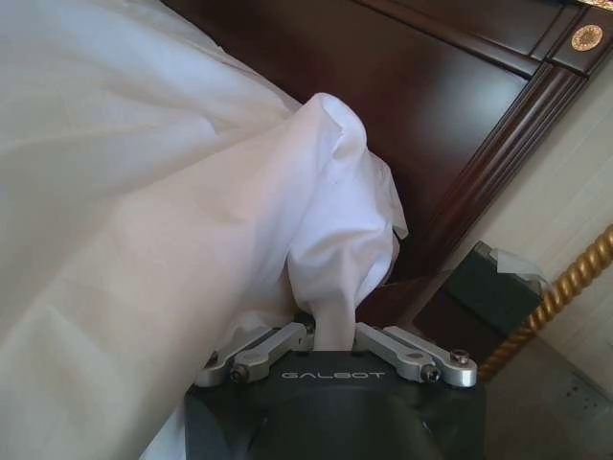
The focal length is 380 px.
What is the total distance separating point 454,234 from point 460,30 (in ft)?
0.806

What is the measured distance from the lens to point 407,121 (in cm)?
48.9

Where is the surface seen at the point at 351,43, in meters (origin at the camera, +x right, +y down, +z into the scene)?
(0.071, -0.266, 0.524)

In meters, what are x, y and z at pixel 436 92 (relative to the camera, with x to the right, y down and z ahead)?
(0.168, -0.175, 0.466)

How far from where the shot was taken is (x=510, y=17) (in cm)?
41.4

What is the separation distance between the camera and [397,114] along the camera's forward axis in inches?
19.46

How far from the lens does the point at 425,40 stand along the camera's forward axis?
46.8 cm

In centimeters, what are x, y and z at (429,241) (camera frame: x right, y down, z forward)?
(16.6, 1.2, 48.7)

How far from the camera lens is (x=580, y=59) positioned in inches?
14.80

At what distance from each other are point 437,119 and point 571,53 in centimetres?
14.3

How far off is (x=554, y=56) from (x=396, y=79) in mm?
175

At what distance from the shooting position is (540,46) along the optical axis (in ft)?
1.299

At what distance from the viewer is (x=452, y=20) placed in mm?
449

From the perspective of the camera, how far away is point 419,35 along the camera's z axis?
1.546ft

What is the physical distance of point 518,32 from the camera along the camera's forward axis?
1.340 feet
